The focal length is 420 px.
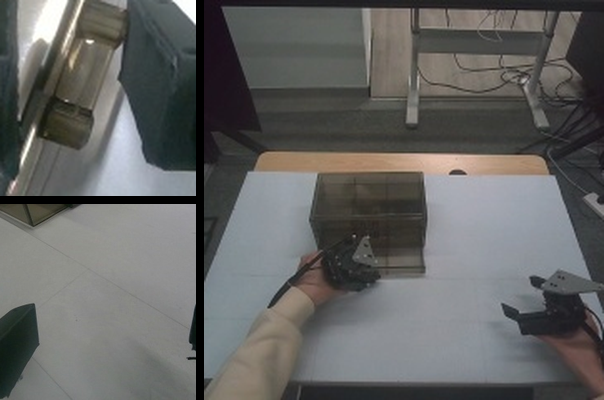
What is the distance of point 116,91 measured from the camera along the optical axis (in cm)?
10.9

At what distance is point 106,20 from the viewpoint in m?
0.09

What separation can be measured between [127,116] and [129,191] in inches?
0.75

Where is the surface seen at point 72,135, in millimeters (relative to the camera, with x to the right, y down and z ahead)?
(-6, 8, 93)

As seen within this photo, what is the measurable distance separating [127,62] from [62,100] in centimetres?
1.8

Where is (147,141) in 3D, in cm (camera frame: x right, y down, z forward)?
(1.0, 0.9, 8.8)

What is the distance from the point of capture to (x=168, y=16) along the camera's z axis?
0.286 ft

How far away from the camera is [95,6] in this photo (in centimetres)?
9.5

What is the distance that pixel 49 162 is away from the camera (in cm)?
11.1

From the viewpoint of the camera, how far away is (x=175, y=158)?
0.09 meters

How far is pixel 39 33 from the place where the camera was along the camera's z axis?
10.9 centimetres

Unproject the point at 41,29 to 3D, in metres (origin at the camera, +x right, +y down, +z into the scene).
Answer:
(-0.015, -0.018, 0.109)

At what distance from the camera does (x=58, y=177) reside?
0.11 meters

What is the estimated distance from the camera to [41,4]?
11.3 centimetres
